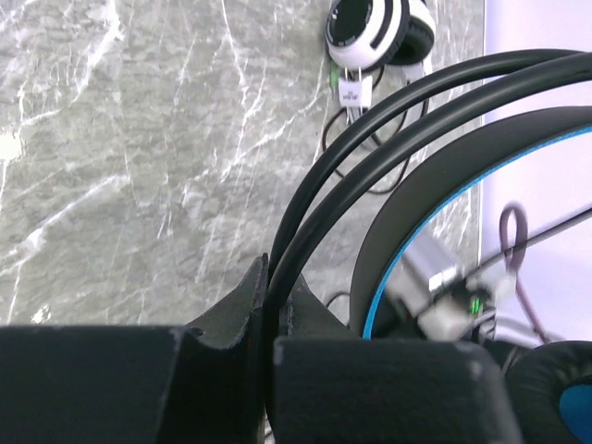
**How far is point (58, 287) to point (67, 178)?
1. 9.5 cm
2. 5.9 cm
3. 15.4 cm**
1

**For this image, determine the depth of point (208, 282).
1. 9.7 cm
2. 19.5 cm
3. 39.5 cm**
3

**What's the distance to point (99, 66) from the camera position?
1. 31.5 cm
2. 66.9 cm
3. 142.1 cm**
1

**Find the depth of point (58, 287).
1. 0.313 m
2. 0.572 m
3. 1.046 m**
1

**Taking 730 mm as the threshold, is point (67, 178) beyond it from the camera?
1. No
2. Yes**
1

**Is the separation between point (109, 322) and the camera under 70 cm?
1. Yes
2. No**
1

